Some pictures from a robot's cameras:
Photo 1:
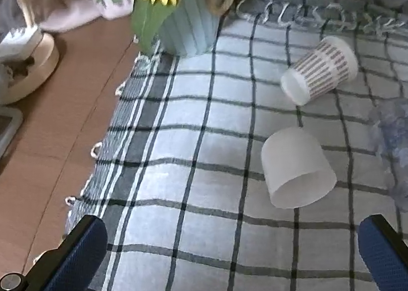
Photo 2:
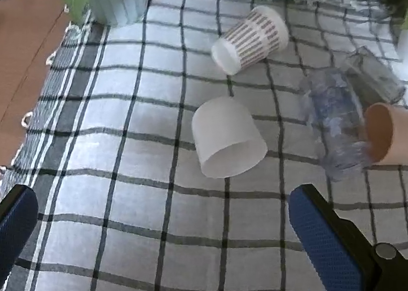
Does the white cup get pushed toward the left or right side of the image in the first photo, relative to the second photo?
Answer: right
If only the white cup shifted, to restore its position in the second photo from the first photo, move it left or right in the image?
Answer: left
